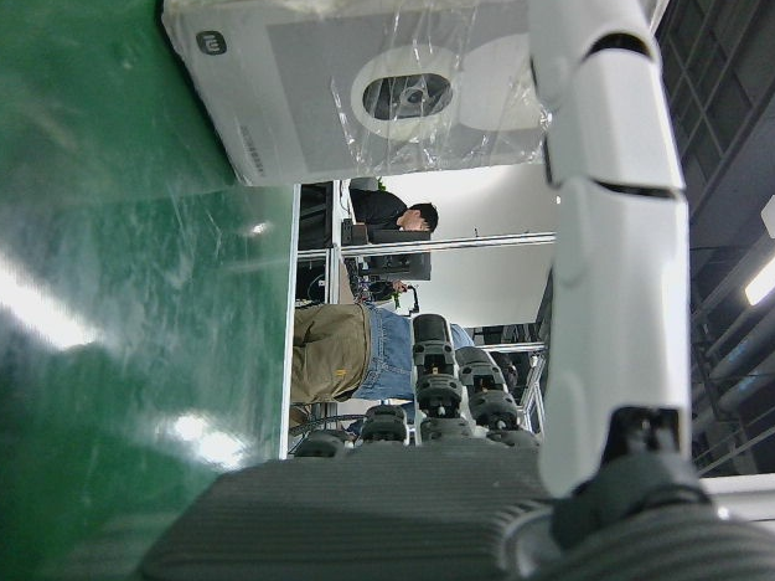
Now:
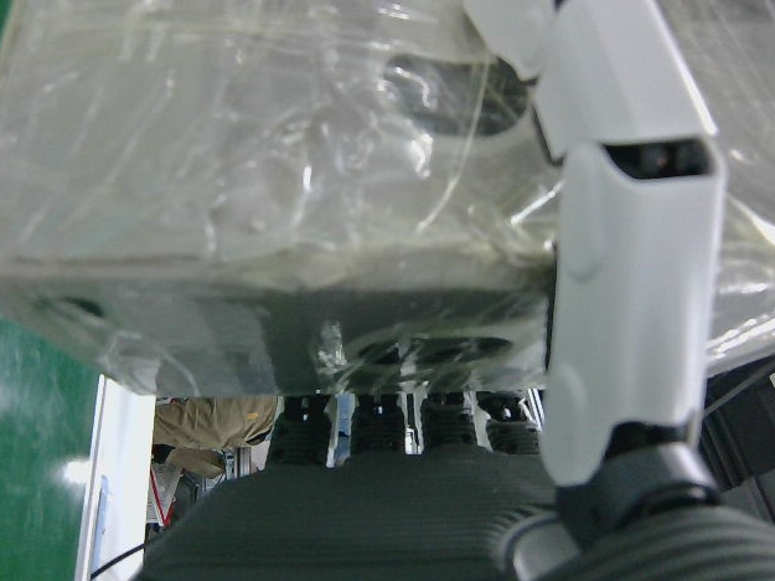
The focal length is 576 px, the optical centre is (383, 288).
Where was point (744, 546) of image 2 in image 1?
on the gripper
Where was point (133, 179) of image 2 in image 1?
out of view
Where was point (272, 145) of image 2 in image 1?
out of view
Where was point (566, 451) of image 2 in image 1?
moved
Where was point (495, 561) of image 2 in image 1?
moved
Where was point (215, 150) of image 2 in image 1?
out of view
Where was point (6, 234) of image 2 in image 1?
out of view
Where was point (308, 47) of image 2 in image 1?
out of view
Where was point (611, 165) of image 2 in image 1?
moved
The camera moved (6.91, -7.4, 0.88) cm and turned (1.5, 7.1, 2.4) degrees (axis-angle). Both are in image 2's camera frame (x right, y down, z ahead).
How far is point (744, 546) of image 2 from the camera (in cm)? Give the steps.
Match in image 1: it moves with the camera, so can't triangulate
Depth by eye ≈ 10.9 cm
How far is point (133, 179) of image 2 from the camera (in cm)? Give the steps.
Match in image 1: out of view, so can't triangulate
Depth by eye ≈ 14.2 cm
